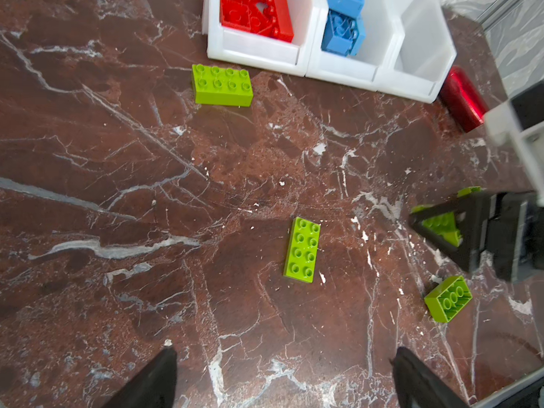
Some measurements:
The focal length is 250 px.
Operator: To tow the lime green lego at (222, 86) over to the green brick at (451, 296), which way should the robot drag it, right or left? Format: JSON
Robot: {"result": "right"}
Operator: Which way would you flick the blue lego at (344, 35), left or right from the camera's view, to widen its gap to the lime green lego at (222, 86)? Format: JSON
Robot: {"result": "right"}
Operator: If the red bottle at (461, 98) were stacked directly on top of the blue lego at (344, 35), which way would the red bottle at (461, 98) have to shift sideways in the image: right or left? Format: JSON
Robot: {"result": "left"}
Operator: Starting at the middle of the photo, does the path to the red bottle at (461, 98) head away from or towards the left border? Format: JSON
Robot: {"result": "away from"}
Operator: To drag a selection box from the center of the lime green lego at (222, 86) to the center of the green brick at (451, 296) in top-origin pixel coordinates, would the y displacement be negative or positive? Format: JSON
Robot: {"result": "positive"}
